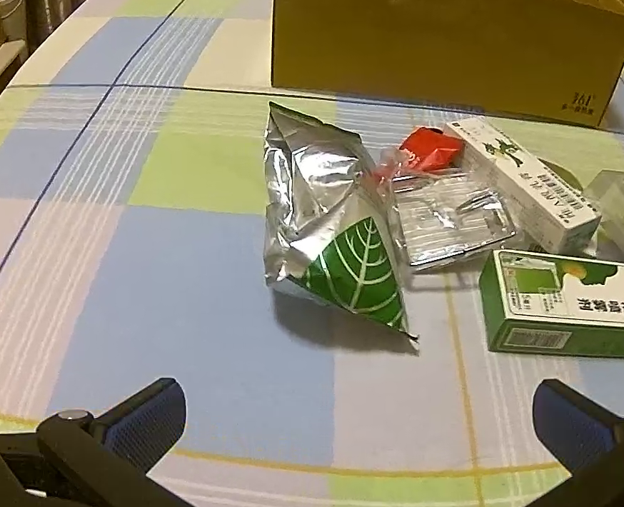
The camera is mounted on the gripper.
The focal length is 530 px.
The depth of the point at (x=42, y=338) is 0.301 m.
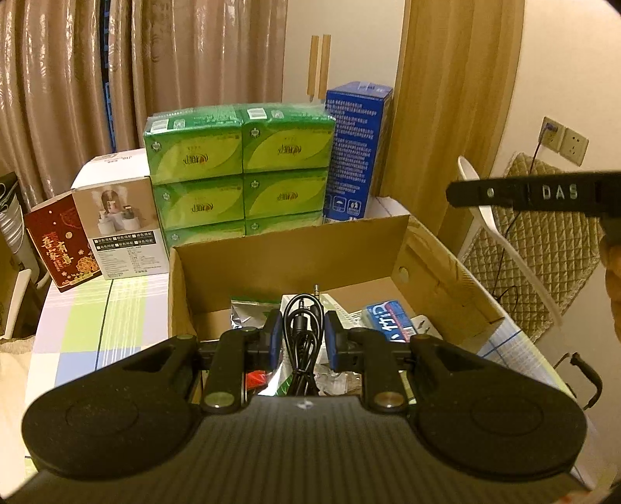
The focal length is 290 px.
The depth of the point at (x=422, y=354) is 0.080 m.
